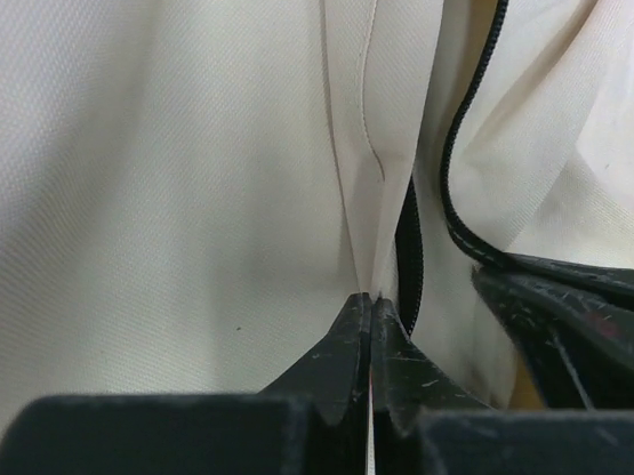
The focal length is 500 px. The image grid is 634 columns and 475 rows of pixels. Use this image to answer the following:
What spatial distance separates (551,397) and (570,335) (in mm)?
33

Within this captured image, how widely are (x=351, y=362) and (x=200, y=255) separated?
62mm

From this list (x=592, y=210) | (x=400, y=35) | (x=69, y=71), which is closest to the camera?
(x=69, y=71)

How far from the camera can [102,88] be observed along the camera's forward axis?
0.399 ft

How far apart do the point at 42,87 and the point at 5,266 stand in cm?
4.0

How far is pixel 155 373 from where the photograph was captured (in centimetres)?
13.7

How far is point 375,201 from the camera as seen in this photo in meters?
0.149

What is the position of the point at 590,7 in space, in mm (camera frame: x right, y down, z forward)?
(100, -85, 172)

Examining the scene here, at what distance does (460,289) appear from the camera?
17.0 centimetres

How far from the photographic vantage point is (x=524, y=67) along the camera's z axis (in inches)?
6.49

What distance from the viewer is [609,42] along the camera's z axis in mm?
172

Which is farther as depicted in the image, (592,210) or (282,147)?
(592,210)

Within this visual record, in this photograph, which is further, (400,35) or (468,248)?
(468,248)

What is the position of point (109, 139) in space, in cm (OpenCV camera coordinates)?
(-5.0, -2.3, 12.5)

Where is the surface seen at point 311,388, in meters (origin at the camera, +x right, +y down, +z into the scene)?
(-0.001, 0.025, 0.080)

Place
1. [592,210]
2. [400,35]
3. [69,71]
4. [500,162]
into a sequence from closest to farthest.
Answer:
1. [69,71]
2. [400,35]
3. [500,162]
4. [592,210]

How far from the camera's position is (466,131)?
0.527 ft

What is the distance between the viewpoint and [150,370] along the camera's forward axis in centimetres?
13.6

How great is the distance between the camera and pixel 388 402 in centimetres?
7.2

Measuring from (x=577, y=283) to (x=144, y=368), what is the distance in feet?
0.405

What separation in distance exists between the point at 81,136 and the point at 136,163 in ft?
0.045

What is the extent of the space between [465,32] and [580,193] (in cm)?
7.9
